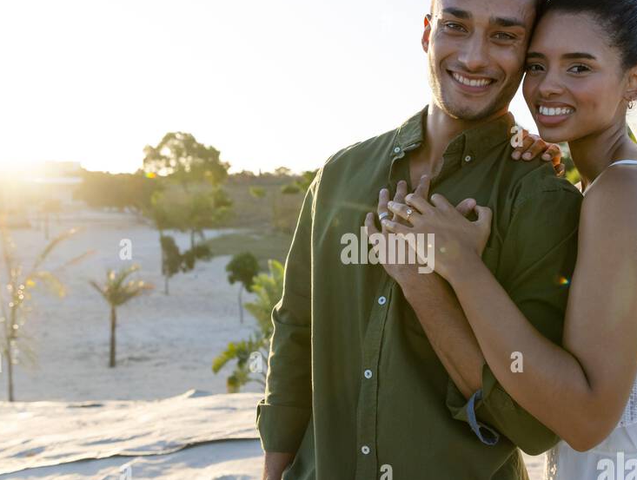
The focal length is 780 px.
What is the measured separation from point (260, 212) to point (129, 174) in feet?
32.6

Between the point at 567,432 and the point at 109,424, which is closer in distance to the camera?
the point at 567,432

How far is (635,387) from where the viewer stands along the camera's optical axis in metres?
2.01

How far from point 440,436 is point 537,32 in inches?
43.7

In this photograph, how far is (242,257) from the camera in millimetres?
31033

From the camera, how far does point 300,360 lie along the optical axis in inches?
95.8

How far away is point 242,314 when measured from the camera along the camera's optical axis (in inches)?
1138

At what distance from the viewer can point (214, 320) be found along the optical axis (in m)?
28.2

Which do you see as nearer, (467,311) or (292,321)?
(467,311)

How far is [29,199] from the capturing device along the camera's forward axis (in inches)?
2144

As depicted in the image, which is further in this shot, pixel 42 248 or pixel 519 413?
pixel 42 248

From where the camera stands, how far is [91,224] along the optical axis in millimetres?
54666

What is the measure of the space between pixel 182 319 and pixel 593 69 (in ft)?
88.8

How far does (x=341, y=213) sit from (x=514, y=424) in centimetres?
80

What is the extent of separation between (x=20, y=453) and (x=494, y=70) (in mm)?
6570

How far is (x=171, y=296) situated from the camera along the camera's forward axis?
32.5 metres

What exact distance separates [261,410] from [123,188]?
188 feet

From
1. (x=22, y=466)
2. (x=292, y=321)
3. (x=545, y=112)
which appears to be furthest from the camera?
(x=22, y=466)

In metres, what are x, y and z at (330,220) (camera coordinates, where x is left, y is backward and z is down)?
(-0.04, -2.26, -0.05)

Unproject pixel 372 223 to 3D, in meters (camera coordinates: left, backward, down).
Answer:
(-0.14, -2.07, -0.04)

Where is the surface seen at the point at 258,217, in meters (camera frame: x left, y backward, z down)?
(4.25, -56.92, -1.58)

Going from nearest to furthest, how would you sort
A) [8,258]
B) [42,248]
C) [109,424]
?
[109,424] → [8,258] → [42,248]

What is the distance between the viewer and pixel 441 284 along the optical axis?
6.19 feet
